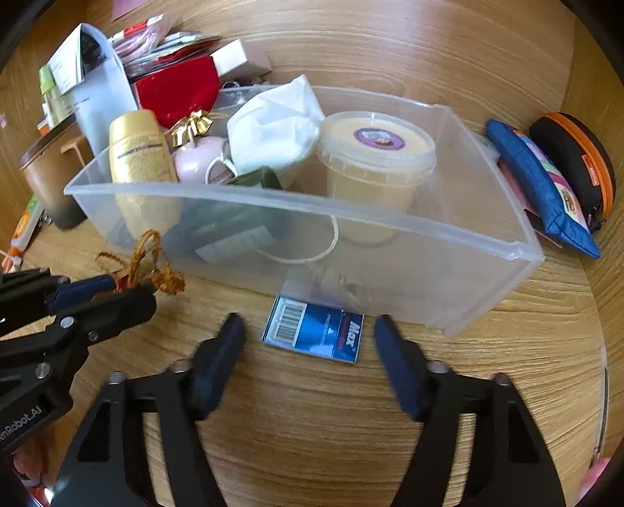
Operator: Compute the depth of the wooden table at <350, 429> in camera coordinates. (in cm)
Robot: roughly 9.1 centimeters
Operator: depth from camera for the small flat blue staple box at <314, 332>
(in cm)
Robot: roughly 11.5 centimeters
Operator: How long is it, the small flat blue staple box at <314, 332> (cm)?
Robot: roughly 4.7 centimeters
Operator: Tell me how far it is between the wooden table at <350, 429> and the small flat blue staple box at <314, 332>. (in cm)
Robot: roughly 5.2 centimeters
